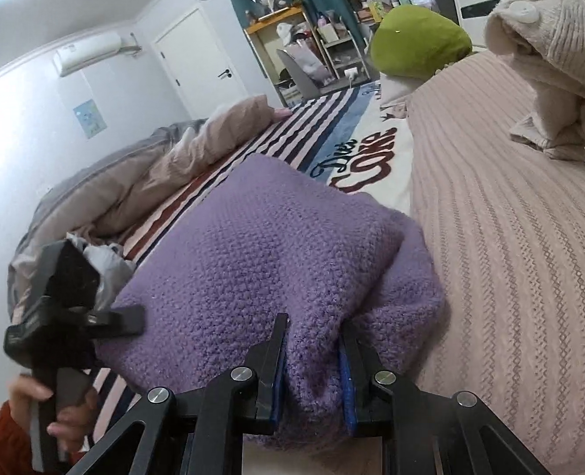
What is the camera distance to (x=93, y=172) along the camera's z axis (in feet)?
2.155

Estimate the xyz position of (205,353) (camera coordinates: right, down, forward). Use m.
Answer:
(-0.042, 0.054, 0.116)

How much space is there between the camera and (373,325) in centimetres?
10.7

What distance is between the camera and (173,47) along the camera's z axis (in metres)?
2.686

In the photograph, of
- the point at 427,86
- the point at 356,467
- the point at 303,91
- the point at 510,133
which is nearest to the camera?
the point at 356,467

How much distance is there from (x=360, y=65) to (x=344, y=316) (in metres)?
2.825

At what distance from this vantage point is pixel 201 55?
8.949 feet

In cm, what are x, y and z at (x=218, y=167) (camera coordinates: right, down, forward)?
(-25.5, -24.1, 88.3)

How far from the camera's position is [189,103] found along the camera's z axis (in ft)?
10.651

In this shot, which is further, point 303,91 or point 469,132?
point 303,91

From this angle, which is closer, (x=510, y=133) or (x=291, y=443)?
(x=291, y=443)

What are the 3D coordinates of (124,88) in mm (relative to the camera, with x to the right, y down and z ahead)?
(-2058, -1846, 2462)

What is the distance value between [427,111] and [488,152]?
207 mm

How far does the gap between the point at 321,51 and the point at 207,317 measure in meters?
2.815

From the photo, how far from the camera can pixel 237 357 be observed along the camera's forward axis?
4.37 inches

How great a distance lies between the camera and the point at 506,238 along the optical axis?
12.3cm

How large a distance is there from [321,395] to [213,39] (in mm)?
3635

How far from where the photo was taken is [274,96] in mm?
2841

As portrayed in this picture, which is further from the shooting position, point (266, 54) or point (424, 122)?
point (266, 54)

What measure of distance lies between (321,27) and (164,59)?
86.95 inches

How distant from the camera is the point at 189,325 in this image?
126 millimetres

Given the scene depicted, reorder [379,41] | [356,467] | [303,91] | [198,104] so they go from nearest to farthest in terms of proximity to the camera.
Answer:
[356,467] → [379,41] → [303,91] → [198,104]

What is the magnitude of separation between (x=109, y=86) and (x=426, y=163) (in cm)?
351.3
